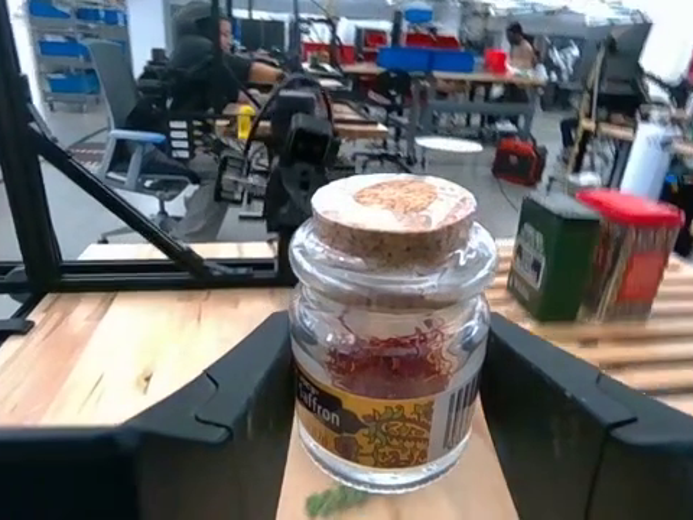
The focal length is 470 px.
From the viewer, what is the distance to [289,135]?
0.519 meters

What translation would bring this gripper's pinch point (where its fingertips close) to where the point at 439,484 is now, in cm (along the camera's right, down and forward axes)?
(7.0, 17.4, 29.0)

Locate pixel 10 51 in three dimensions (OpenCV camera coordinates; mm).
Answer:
(-384, -239, 525)

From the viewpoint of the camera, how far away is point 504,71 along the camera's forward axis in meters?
4.487

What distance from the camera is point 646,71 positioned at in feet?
11.410

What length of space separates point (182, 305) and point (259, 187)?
0.768ft

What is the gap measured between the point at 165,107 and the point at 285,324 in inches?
87.00

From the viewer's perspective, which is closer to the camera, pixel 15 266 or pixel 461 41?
pixel 15 266

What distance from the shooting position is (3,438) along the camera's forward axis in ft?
0.112

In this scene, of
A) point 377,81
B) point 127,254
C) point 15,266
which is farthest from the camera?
point 377,81

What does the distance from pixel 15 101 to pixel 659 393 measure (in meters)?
0.689

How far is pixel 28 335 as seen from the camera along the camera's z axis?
56.0 centimetres

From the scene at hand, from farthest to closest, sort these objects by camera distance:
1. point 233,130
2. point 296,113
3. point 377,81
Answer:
1. point 377,81
2. point 233,130
3. point 296,113

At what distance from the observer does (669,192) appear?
108.26 inches

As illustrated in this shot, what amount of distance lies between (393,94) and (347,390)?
450.6cm

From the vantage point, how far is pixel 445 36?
182.06 inches

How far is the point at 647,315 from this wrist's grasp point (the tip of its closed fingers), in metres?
0.309

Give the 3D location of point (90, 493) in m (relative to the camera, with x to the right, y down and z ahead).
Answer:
(-0.019, 0.018, 0.035)

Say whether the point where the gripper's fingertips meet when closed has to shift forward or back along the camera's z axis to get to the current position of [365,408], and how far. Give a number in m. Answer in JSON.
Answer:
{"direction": "back", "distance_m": 0.027}

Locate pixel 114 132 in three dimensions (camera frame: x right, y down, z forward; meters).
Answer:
(-1.057, -0.583, 2.110)

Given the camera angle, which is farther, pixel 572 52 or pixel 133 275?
pixel 572 52

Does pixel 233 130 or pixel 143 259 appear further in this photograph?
pixel 233 130

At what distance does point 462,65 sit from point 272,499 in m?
4.767

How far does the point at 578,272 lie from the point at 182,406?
1.010ft

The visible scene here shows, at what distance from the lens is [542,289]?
31.9cm

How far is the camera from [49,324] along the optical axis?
23.06 inches

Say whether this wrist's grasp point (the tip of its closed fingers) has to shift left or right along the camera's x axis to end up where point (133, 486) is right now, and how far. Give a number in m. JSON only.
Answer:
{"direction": "left", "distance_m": 0.026}
